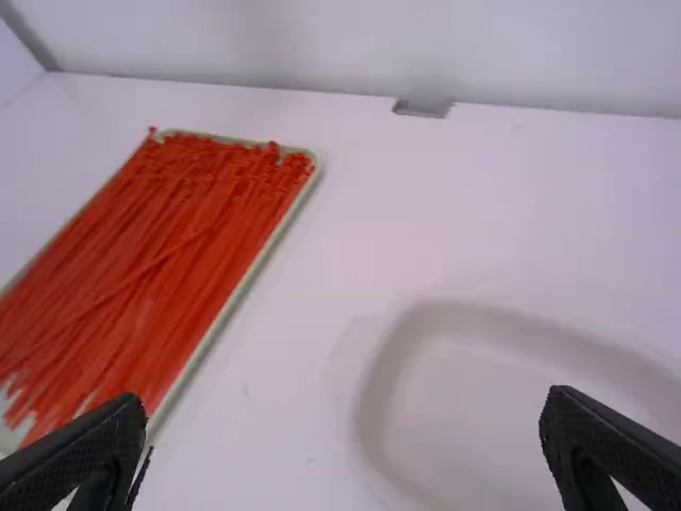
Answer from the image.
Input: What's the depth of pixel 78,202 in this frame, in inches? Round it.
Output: 20 in
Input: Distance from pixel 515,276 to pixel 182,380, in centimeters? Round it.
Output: 28 cm
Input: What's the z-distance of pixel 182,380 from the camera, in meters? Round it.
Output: 0.33 m
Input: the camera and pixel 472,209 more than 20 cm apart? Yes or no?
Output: yes
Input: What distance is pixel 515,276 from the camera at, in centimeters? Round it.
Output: 33 cm
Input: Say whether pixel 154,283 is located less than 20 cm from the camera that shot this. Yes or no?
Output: no
